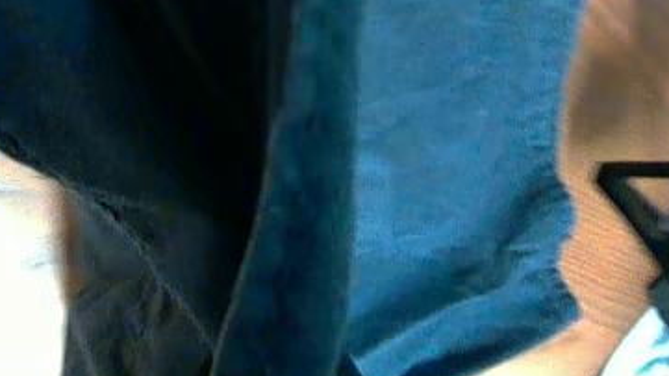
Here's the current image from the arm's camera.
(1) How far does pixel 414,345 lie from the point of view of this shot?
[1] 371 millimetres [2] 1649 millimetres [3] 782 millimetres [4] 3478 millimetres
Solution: [1] 371 millimetres
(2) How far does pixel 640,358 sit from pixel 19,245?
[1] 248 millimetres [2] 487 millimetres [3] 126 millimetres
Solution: [2] 487 millimetres
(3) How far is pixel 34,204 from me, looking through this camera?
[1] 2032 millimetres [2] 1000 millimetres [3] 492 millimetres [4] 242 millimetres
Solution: [4] 242 millimetres
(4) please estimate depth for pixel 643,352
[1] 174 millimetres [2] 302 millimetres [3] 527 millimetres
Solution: [3] 527 millimetres
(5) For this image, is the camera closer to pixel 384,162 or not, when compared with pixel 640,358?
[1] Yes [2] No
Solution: [1] Yes
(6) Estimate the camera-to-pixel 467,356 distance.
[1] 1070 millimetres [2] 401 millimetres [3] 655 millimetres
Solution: [2] 401 millimetres
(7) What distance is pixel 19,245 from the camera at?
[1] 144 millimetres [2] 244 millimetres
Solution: [2] 244 millimetres
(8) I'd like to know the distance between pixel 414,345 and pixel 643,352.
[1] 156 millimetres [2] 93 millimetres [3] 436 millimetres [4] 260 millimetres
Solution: [4] 260 millimetres
